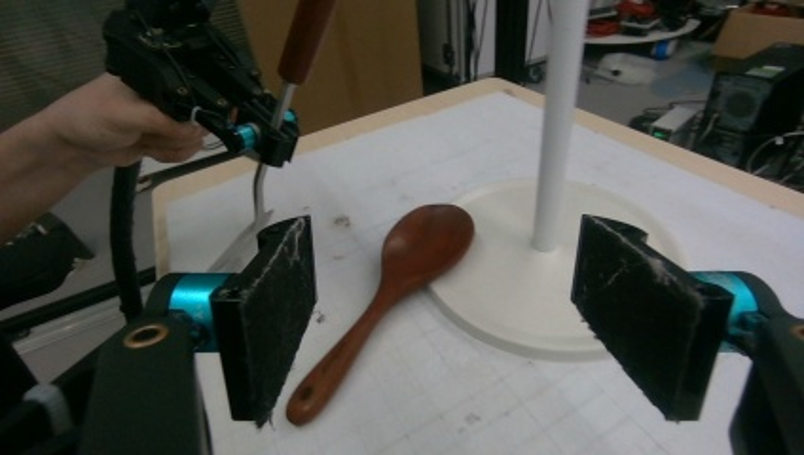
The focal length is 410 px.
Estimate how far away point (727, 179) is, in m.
0.418
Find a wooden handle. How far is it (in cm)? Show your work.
Pixel: (294, 69)
Edges: (289, 33), (319, 44)
Size in pixels = sqrt((319 - 289)**2 + (44 - 33)**2) = 32 px
Actual size ~ 1.7 cm
Depth = focal length * actual size / size in pixels = 410 * 1.7 / 32 = 21.8 cm
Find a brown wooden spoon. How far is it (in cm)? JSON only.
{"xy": [427, 241], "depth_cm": 35.5}
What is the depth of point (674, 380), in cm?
7.1
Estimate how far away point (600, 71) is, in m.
2.389
